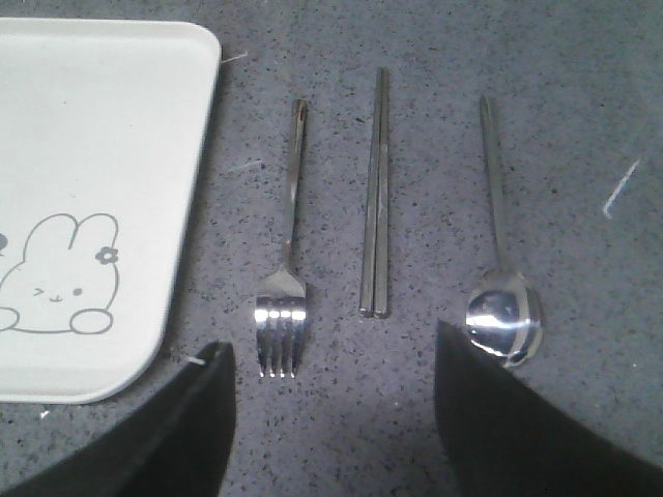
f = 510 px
If this photo were turned upside down, would the silver fork at 280,315 show up to the left or right of the spoon at 502,318?

right

Assuming grippers parked at each side edge of the image and the closer one picks things up, will the left gripper pick up the spoon at 502,318?

no

